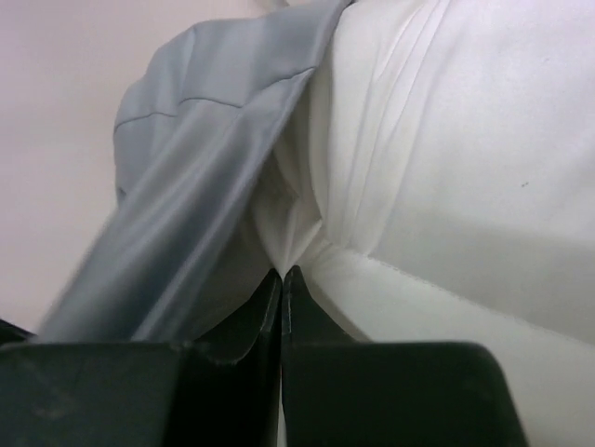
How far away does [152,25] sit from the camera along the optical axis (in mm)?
663

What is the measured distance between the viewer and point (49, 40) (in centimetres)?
60.6

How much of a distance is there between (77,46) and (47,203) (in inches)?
11.18

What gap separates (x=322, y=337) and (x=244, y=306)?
2.9cm

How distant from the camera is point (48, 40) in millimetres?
606

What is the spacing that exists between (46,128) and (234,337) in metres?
0.734

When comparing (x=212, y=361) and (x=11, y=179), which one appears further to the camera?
(x=11, y=179)

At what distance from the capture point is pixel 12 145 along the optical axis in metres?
0.625

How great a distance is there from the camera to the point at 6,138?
619 mm

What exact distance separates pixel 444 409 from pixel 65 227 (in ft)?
2.656

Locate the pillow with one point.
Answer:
(465,177)

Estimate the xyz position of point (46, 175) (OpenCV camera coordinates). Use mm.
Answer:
(-459, -92, 658)

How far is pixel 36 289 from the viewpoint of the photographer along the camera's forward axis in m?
0.705

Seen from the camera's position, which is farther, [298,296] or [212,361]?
[298,296]

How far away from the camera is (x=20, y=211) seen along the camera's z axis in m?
0.658

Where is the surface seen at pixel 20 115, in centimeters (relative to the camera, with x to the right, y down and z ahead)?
(-47.4, -18.9, 61.9)

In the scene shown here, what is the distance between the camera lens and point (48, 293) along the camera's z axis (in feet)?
2.352

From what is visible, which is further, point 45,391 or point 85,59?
point 85,59
